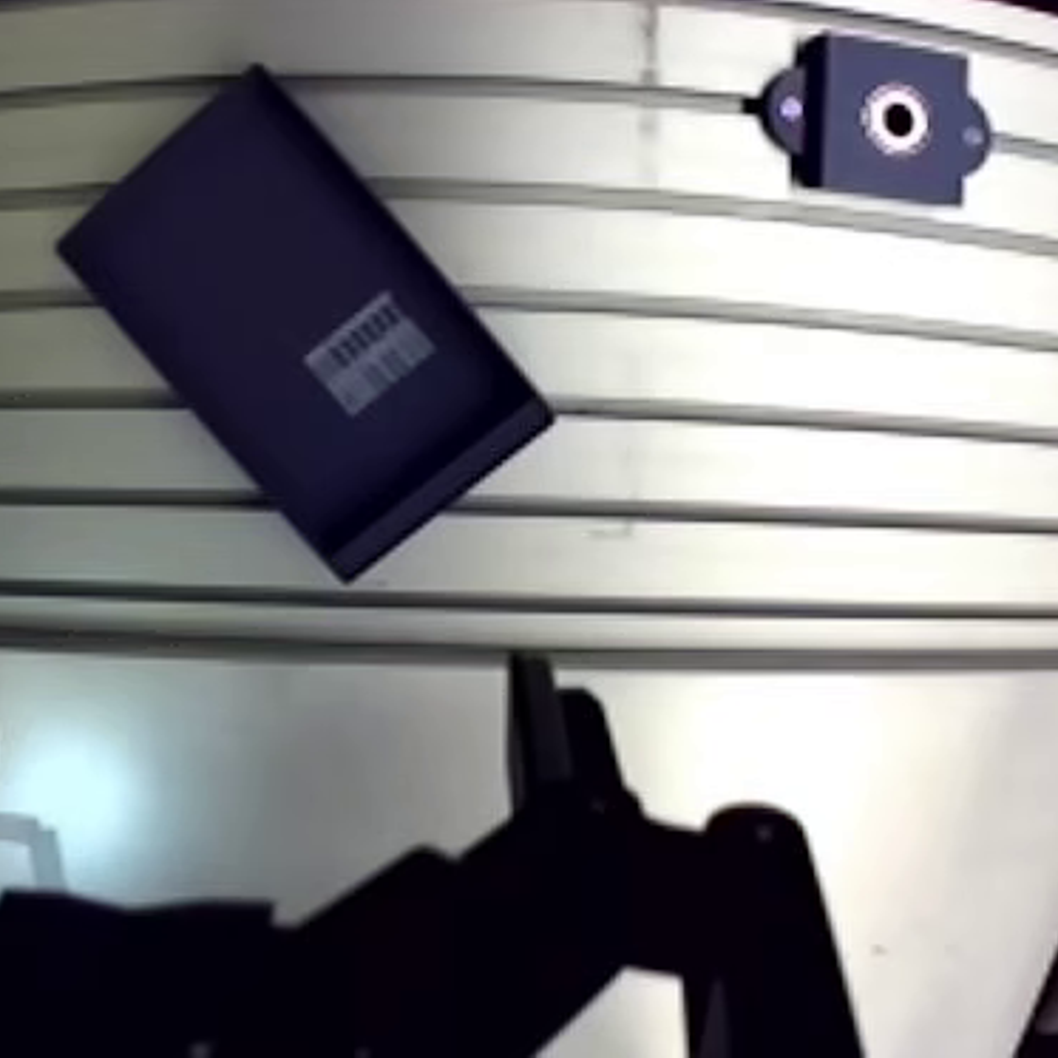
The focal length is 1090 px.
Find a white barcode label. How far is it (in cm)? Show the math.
Position in the image: (375, 347)
Edge pixels: (329, 388), (407, 322)
Apparent size = sqrt((407 - 329)^2 + (388 - 322)^2) = 102 px
Real size ≈ 4.8 cm
Depth = focal length * real size / apparent size = 1090 * 4.8 / 102 = 51.3 cm
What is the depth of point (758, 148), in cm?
47.1
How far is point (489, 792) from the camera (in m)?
0.569
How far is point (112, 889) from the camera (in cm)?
59.1
